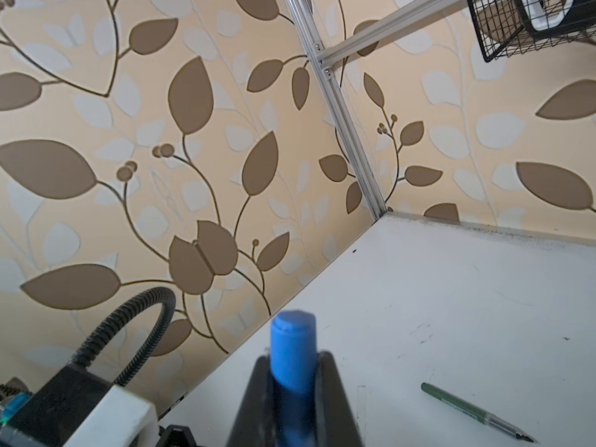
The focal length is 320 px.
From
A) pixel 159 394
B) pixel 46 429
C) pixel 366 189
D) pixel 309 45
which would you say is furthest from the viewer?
pixel 366 189

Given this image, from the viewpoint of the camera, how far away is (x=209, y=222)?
0.705 m

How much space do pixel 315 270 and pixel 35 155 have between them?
0.648 meters

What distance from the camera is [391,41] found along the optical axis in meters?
0.607

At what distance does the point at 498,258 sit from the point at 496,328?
14.8 cm

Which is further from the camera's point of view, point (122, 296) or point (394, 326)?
point (122, 296)

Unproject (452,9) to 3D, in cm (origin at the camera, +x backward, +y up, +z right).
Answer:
(-49.2, 32.7, 25.1)

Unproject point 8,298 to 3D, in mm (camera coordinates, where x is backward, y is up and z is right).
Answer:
(-550, -118, -500)

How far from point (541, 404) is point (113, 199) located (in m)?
0.707

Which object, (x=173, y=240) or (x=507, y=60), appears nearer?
(x=507, y=60)

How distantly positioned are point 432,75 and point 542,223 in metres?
0.322

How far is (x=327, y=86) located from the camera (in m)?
0.792

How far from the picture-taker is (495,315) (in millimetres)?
485

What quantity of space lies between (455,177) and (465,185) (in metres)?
0.025

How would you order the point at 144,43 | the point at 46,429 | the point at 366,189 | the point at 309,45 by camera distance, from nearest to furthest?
the point at 46,429 < the point at 144,43 < the point at 309,45 < the point at 366,189

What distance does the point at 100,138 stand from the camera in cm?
57.9

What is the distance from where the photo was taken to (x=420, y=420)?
420mm

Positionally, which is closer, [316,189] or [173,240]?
[173,240]

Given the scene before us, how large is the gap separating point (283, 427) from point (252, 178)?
2.241ft

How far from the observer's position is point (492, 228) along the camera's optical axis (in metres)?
0.645

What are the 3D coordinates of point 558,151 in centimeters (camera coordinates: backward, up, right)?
(-49.7, 10.8, 40.7)

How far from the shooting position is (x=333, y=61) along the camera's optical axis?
2.399 ft

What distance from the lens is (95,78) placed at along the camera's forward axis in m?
0.561
